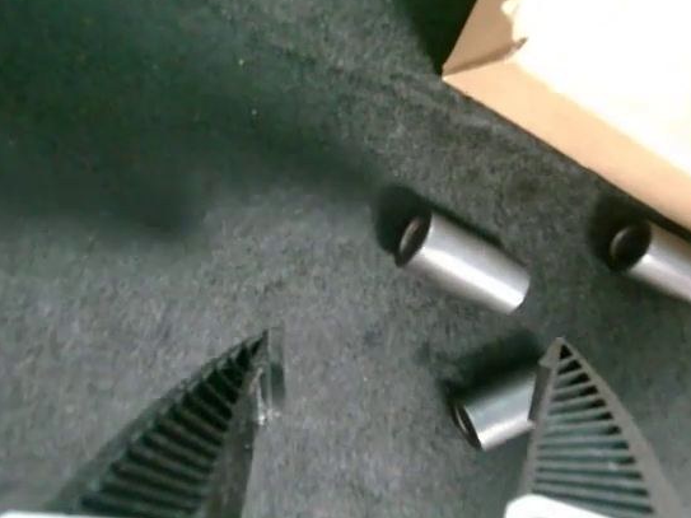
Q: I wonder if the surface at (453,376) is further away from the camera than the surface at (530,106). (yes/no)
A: yes
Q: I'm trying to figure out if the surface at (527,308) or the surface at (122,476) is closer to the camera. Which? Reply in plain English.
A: The surface at (122,476), by the look of it.
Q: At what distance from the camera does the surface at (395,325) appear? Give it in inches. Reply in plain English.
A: 6.1 inches, roughly.
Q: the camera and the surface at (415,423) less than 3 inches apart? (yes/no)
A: no
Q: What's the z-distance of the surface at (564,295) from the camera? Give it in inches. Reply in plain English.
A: 6.5 inches, roughly.
